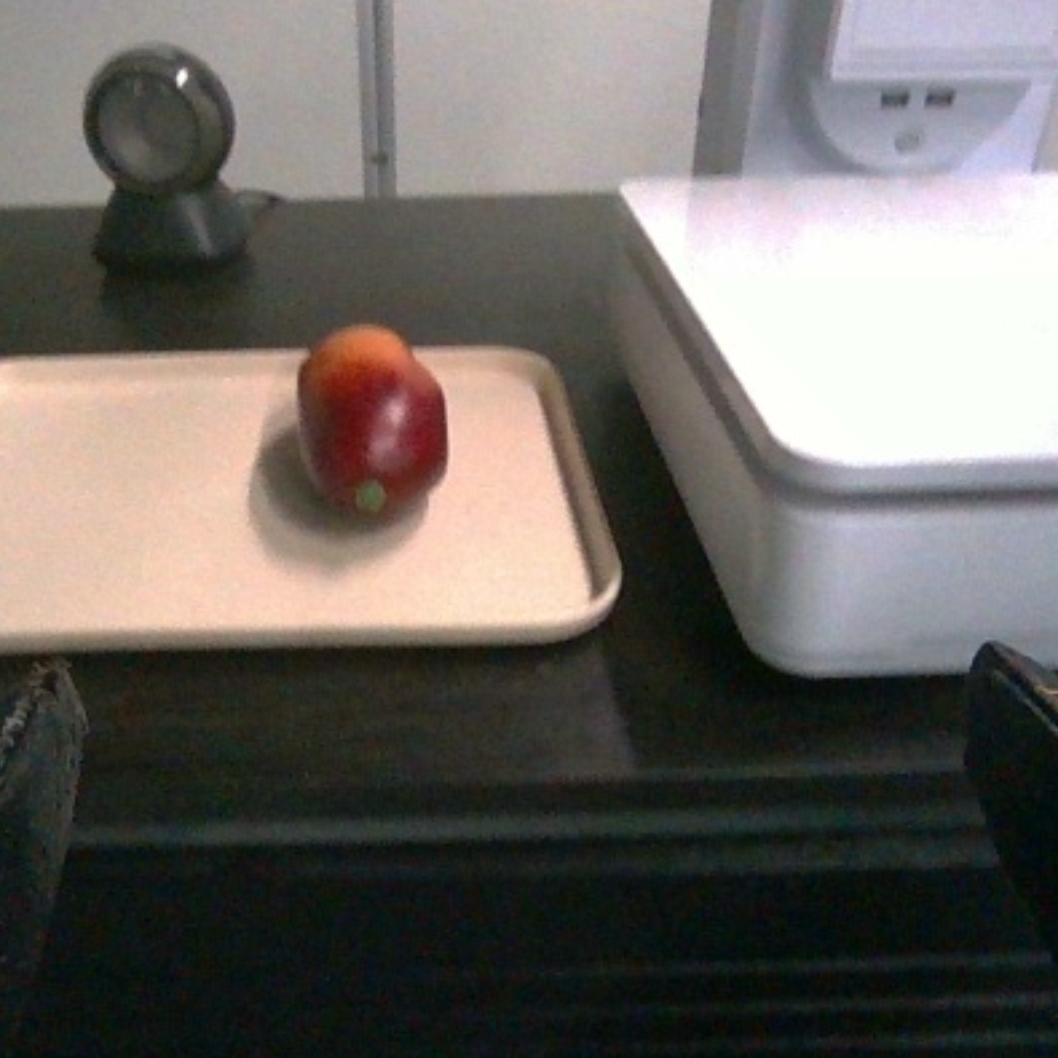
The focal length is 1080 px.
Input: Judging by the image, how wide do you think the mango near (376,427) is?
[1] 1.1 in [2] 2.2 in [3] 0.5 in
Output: 2
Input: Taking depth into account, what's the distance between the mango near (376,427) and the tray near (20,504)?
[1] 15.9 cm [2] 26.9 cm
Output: 1
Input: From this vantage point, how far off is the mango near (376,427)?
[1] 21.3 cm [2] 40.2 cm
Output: 2
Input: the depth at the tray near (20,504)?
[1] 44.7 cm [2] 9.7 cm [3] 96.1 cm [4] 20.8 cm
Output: 1
